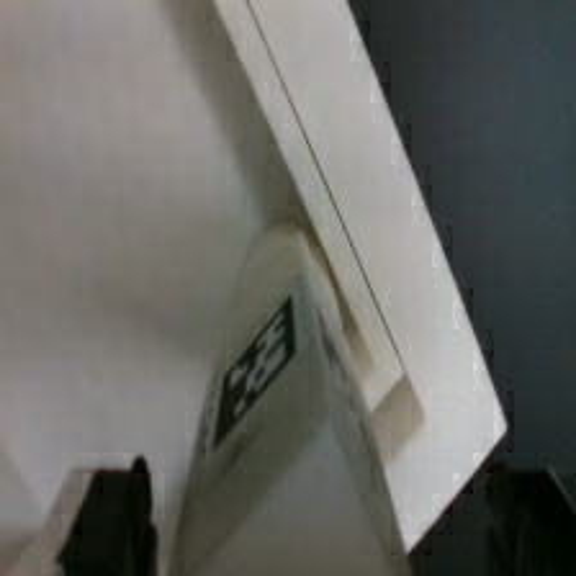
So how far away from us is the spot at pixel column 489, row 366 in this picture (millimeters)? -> About 160 millimeters.
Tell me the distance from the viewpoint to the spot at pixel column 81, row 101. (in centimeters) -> Estimated at 13.5 centimeters.
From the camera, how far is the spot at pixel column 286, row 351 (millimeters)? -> 82 millimeters from the camera.
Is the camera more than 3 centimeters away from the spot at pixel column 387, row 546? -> yes
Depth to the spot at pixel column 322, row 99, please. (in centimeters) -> The depth is 11.2 centimeters.
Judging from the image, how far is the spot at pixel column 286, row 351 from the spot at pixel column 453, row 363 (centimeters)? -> ~6.9 centimeters
